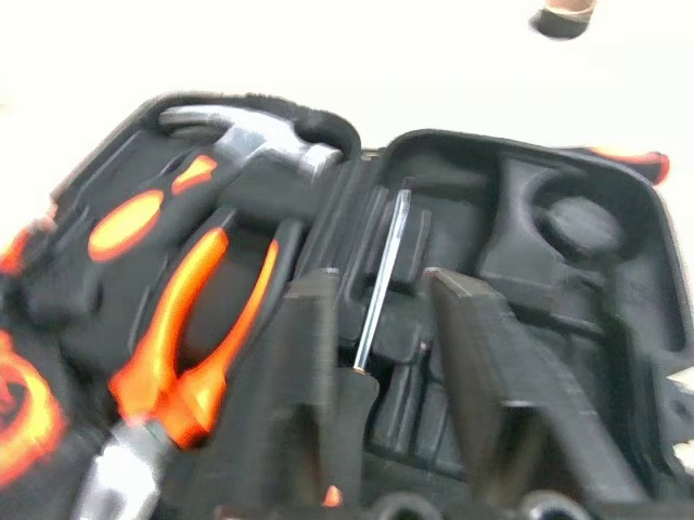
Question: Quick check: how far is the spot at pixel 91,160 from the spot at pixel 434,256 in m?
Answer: ~0.17 meters.

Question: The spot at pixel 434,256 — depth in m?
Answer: ~0.19 meters.

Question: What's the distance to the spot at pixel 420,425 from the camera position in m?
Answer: ~0.15 meters.

